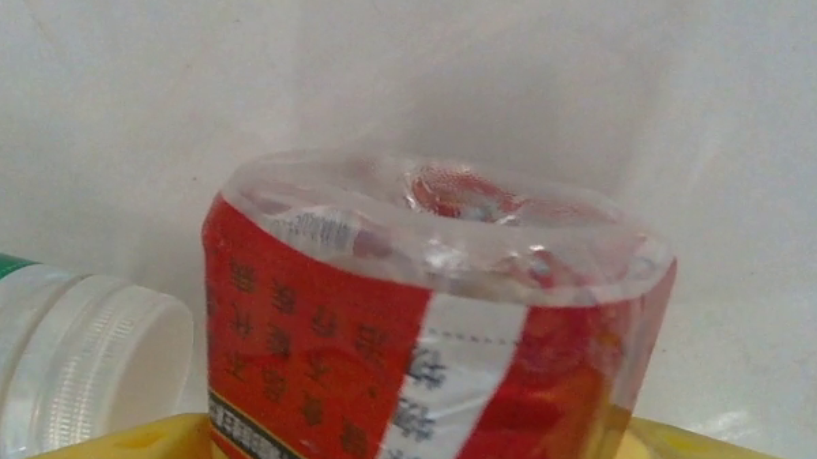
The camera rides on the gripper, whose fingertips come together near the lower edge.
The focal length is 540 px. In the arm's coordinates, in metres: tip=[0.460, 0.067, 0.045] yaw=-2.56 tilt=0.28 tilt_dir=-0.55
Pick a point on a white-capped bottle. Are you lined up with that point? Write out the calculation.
White-capped bottle: at (75, 346)
Where the gripper would land: (413, 442)
Offset right in the picture ≈ -0.058 m
Offset up in the picture ≈ 0.017 m
Picture right, in the arm's axes = (cos(yaw), sin(yaw)) = (cos(-2.56), sin(-2.56)) = (-0.836, -0.549)
Picture up, in the arm's axes = (-sin(yaw), cos(yaw)) = (0.549, -0.836)
Move = offset right × picture right + offset up × picture up = -0.058 × (-0.836, -0.549) + 0.017 × (0.549, -0.836) = (0.058, 0.018) m
New position = tip + move = (0.460, 0.067) + (0.058, 0.018) = (0.518, 0.085) m
Length of the move = √(0.058² + 0.018²) = 0.061 m
Lined up (within 0.02 m)? 0.061 ≥ 0.02, so no
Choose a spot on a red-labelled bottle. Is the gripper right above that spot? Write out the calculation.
Red-labelled bottle: at (429, 320)
Where the gripper would land: (413, 442)
Offset right in the picture ≈ 0.006 m
Offset up in the picture ≈ 0.034 m
Picture right, in the arm's axes = (cos(yaw), sin(yaw)) = (cos(-2.56), sin(-2.56)) = (-0.836, -0.549)
Picture up, in the arm's axes = (-sin(yaw), cos(yaw)) = (0.549, -0.836)
Move = offset right × picture right + offset up × picture up = 0.006 × (-0.836, -0.549) + 0.034 × (0.549, -0.836) = (0.014, -0.032) m
New position = tip + move = (0.460, 0.067) + (0.014, -0.032) = (0.474, 0.035) m
Length of the move = √(0.014² + (-0.032)²) = 0.035 m
Lined up (within 0.02 m)? 0.035 ≥ 0.02, so no
